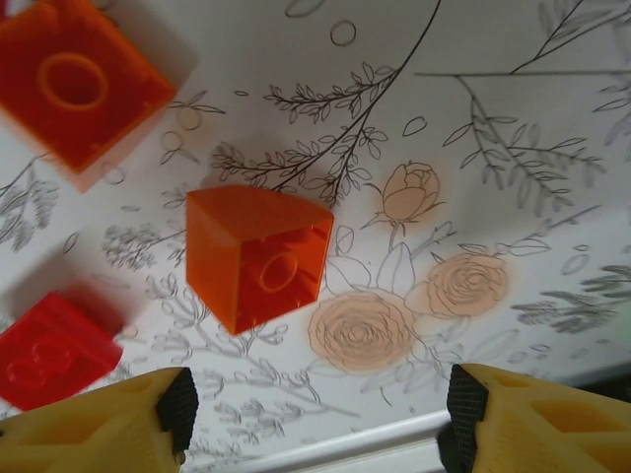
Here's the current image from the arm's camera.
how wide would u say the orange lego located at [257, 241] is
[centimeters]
The orange lego located at [257, 241] is roughly 4.1 cm across.
